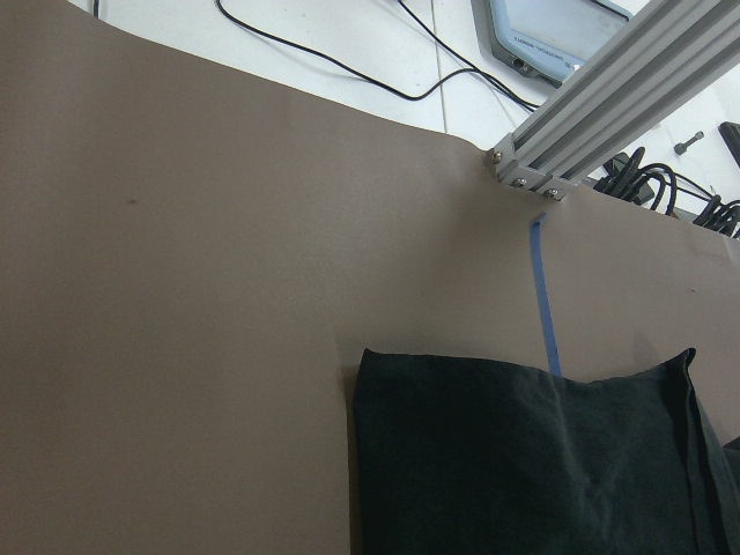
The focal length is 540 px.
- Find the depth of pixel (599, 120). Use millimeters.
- Approximately 357 mm.
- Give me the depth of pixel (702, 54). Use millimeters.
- Its depth is about 308 mm.
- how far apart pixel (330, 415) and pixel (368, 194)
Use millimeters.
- Straight line: 149 mm.
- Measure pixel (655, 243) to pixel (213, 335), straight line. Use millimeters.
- Roughly 403 mm.
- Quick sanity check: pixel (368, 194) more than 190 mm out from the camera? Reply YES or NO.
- YES
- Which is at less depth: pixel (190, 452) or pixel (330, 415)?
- The nearer one is pixel (190, 452).
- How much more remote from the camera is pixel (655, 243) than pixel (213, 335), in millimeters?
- by 215 mm
